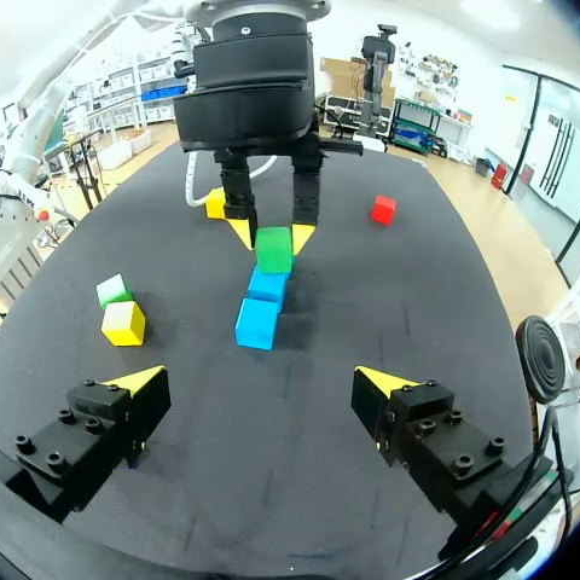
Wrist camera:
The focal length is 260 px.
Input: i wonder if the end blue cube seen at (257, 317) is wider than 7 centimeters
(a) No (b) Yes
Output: a
